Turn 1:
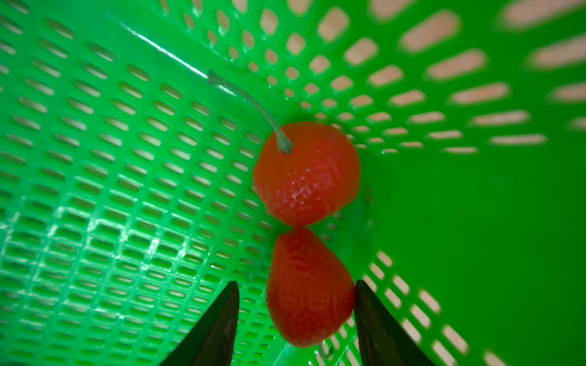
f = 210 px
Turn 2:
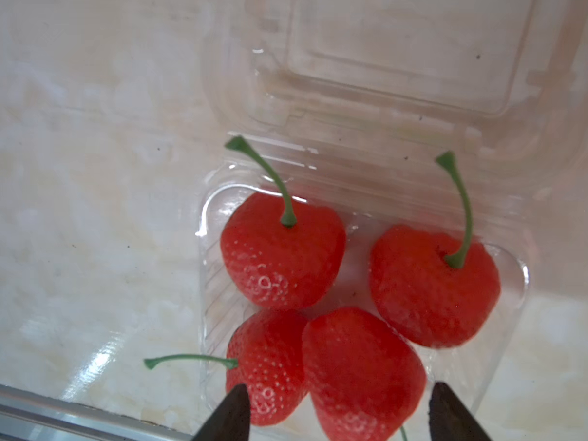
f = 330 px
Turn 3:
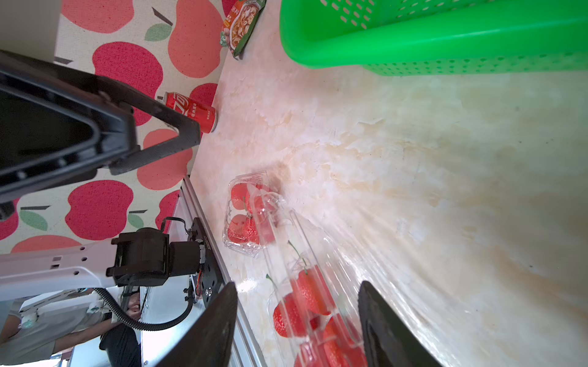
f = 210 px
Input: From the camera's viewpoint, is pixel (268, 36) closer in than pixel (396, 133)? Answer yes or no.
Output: no
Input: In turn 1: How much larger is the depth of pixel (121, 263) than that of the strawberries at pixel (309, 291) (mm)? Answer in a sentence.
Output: My estimate is 20mm.
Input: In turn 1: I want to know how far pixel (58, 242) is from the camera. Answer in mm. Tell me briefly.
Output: Around 100mm.
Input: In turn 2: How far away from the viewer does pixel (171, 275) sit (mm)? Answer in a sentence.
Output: I'd estimate 157mm.
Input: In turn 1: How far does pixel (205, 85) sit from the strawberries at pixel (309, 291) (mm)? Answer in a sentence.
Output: I'd say 100mm.
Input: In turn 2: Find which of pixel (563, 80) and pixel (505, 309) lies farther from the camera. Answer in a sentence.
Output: Pixel (505, 309) is further away.
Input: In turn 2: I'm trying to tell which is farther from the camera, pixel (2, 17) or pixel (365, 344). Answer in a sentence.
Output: Pixel (2, 17) is farther.
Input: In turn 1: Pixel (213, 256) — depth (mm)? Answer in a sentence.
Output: It's about 123mm away.
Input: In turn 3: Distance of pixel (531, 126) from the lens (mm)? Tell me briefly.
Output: 125mm or so.
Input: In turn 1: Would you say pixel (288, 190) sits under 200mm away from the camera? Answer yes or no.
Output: yes
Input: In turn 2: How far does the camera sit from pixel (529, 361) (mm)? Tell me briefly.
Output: Roughly 123mm.
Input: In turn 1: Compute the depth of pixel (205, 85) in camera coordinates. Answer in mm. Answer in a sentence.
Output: Pixel (205, 85) sits about 97mm away.
